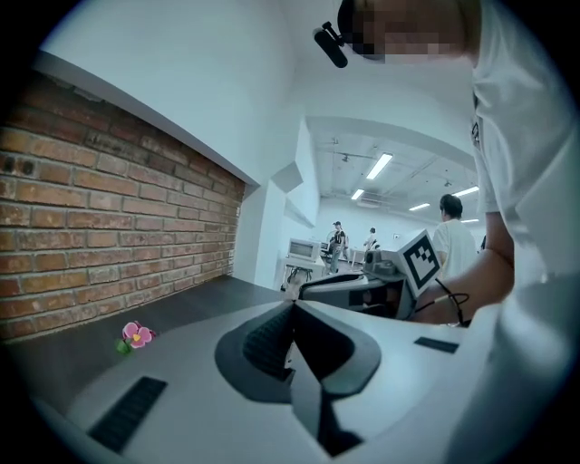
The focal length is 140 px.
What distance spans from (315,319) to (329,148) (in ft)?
10.789

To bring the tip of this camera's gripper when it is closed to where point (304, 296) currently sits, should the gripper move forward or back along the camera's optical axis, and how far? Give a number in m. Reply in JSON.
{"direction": "forward", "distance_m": 0.062}

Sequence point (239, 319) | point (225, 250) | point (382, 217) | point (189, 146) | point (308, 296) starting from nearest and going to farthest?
point (239, 319)
point (308, 296)
point (189, 146)
point (225, 250)
point (382, 217)

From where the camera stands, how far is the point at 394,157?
235.6 centimetres

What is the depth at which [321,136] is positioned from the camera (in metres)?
2.318

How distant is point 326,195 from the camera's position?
14.396 ft

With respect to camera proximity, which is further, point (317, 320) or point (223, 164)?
point (223, 164)

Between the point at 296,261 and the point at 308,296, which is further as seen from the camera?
the point at 296,261

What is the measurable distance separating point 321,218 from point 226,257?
3930 mm

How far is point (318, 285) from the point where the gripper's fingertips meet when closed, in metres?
0.077

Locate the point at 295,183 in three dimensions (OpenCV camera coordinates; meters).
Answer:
(0.048, -0.444, 1.188)

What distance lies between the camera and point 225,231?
84.5cm

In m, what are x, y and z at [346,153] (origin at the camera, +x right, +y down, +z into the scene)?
(1.248, -1.770, 2.680)

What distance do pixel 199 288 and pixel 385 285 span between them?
0.809 meters

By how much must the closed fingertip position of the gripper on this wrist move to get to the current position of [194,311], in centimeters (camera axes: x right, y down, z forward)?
(-40.6, 27.2, 34.3)

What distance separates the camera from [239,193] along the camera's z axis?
3.016 ft

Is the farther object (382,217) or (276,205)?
(382,217)

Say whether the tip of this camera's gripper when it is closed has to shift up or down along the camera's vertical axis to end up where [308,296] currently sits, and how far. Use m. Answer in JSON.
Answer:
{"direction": "down", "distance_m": 0.031}

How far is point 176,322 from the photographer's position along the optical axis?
14.13 inches

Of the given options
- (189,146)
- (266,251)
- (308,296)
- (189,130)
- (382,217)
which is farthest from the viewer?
(382,217)

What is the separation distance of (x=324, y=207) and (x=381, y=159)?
2386 millimetres

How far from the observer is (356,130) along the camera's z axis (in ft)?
3.288

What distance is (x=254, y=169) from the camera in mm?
808

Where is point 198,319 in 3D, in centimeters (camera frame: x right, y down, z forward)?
(-35.3, 33.4, 41.7)

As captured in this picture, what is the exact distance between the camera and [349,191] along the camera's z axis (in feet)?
14.033

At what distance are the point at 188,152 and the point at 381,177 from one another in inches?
172.48

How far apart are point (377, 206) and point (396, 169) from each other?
155.9 centimetres
